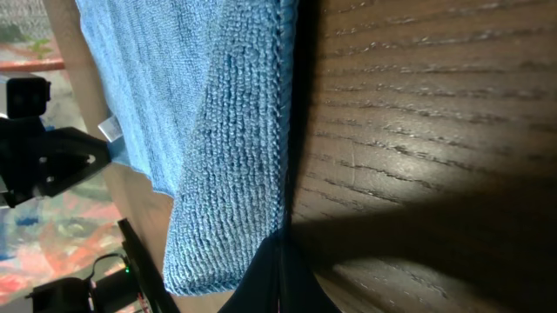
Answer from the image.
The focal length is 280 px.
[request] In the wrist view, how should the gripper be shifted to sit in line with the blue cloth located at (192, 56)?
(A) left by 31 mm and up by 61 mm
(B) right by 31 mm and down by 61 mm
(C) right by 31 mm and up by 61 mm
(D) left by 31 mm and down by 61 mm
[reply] A
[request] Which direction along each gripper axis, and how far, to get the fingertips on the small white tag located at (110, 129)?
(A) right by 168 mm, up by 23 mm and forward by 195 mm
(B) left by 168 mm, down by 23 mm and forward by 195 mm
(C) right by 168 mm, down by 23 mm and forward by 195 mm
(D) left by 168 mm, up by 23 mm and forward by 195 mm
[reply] B
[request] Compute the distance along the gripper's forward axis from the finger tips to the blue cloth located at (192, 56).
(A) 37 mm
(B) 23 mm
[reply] A
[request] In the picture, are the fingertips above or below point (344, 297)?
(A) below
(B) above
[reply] B
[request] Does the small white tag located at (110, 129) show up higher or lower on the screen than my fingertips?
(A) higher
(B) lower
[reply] A
